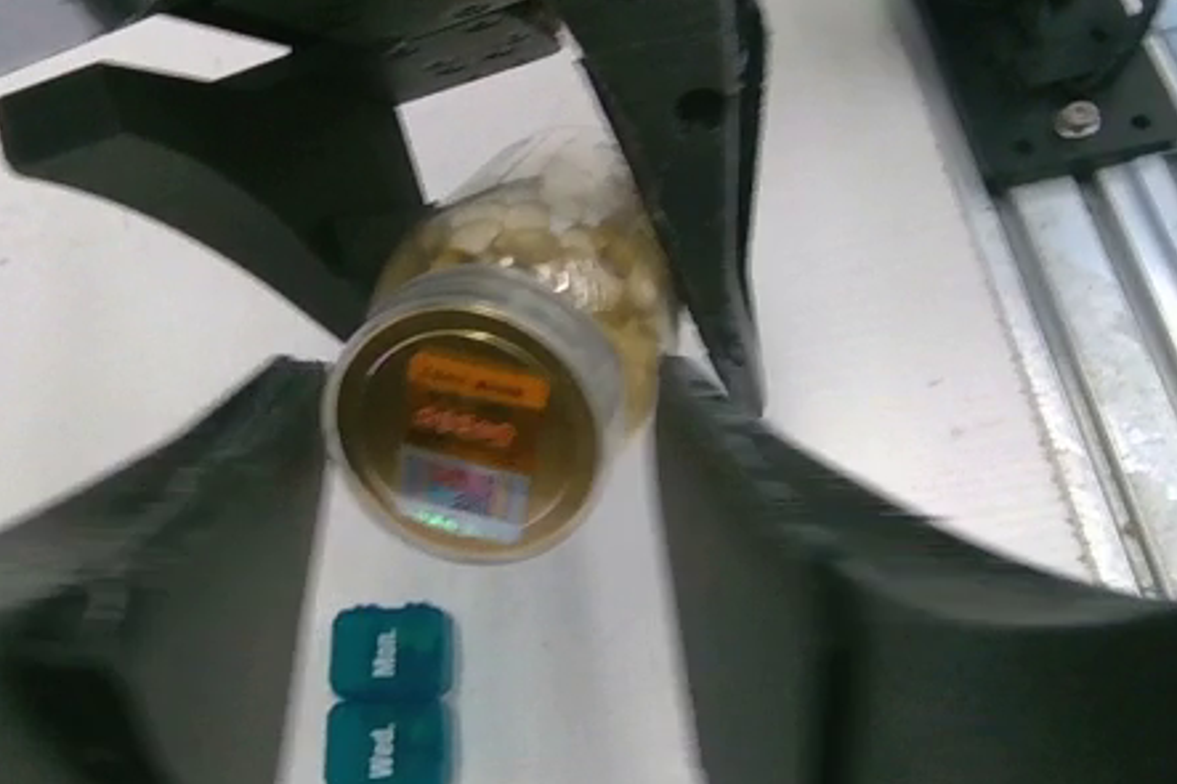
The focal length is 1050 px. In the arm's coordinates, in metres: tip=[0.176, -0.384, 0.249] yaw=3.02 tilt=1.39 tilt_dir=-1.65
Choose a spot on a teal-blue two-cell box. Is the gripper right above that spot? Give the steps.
Teal-blue two-cell box: pixel (389, 750)
Where the gripper would land: (487, 383)
Gap right in the image ≈ -0.090 m
Gap up in the image ≈ -0.034 m
Image right, in the arm's axes = (cos(yaw), sin(yaw)) = (cos(3.02), sin(3.02)) = (-0.993, 0.121)
Image up, in the arm's axes = (-sin(yaw), cos(yaw)) = (-0.121, -0.993)
Move = gap right * image right + gap up * image up = -0.090 * (-0.993, 0.121) + (-0.034) * (-0.121, -0.993) = (0.093, 0.023) m
New position = tip + move = (0.176, -0.384) + (0.093, 0.023) = (0.269, -0.361) m
Length of the move = sqrt(0.093^2 + 0.023^2) = 0.096 m
Lined up (within 0.02 m)? 0.096 >= 0.02, so no
